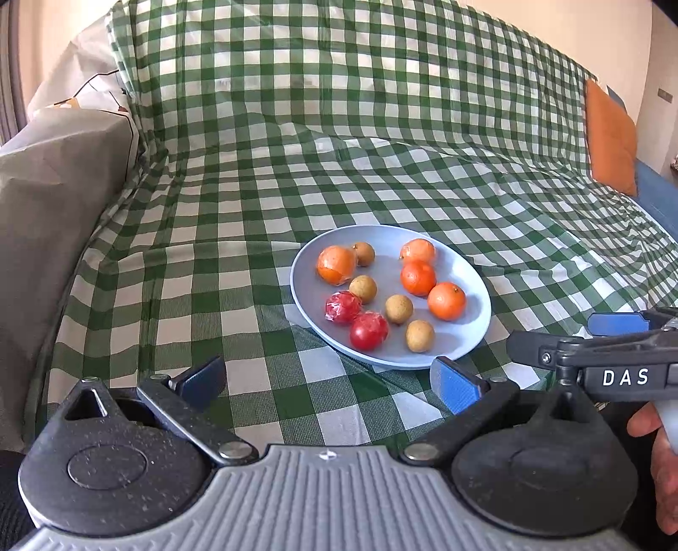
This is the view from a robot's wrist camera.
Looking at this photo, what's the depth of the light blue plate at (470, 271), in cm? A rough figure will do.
31 centimetres
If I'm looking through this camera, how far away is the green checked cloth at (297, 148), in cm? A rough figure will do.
55 centimetres
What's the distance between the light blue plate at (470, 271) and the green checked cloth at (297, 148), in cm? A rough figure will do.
40 centimetres
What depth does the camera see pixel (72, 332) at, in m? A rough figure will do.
0.21 metres
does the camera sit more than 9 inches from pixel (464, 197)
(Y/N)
Y
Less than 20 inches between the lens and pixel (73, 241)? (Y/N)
Y
